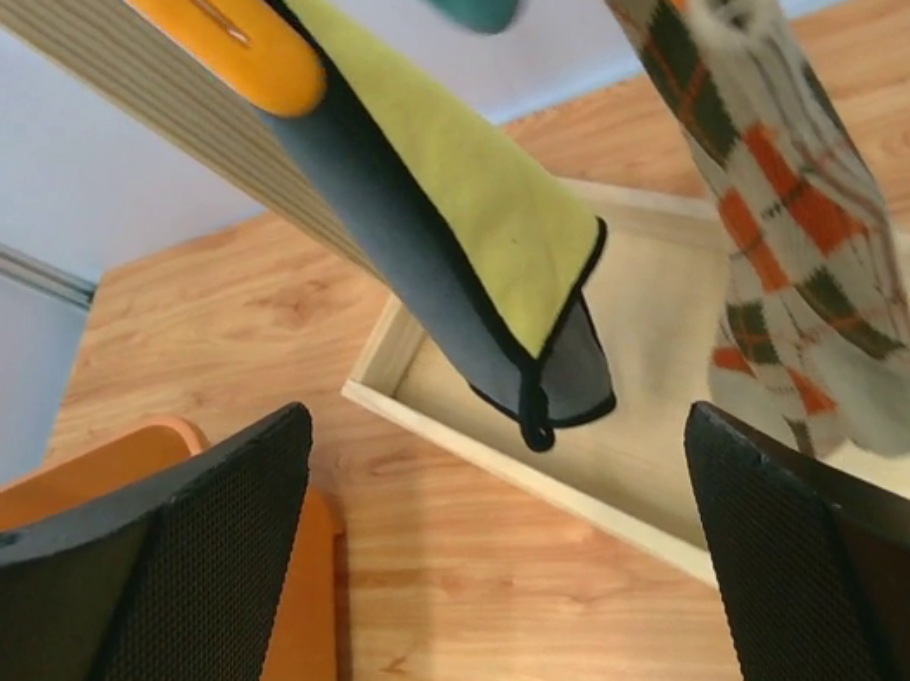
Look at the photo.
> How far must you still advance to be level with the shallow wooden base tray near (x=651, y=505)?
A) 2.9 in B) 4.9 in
B)
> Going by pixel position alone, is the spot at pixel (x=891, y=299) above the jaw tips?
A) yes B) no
A)
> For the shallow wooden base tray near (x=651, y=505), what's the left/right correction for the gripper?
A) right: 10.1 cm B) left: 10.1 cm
A)
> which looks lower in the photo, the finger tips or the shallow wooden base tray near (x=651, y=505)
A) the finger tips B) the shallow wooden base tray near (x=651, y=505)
B)
